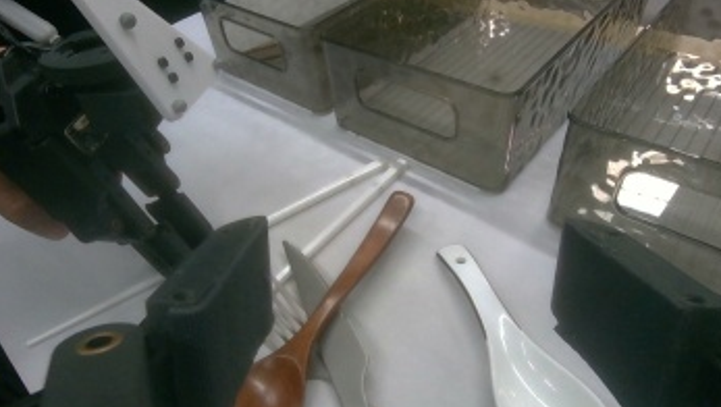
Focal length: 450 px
Please tell me the depth of the spot at pixel (273, 169) as seen from the camera. (Unit: cm)

34.6 cm

I want to know how far the spot at pixel (541, 243) is from the spot at pixel (375, 233). (Unit: cm)

10.0 cm

Guess how far the spot at pixel (358, 341) is from the lens. (Unit: cm)

22.2 cm

I'd like to know the distance between the spot at pixel (358, 341) and the spot at pixel (235, 374). (Unit: cm)

15.1 cm

What's the camera's distance to the spot at pixel (235, 374) in cm?

7.7 cm

